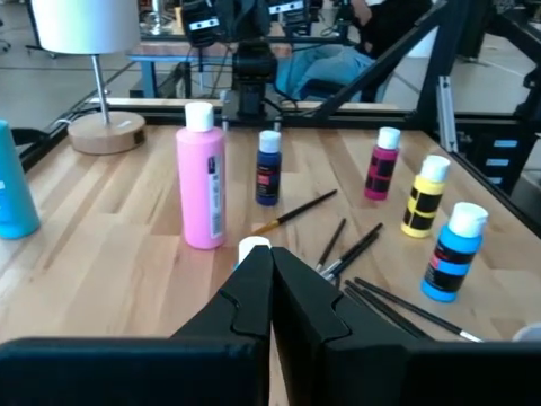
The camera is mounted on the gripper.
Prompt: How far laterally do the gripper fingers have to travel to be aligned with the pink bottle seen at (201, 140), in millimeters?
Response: 49 millimeters to the left

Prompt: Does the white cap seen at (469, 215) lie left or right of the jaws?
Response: right

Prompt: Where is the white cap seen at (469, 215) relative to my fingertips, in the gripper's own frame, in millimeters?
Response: 188 millimeters to the right, 60 millimeters down and 197 millimeters forward

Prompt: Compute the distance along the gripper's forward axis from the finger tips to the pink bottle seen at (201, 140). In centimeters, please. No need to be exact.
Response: about 26 centimeters

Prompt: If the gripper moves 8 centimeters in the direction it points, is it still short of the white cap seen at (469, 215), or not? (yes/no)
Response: yes

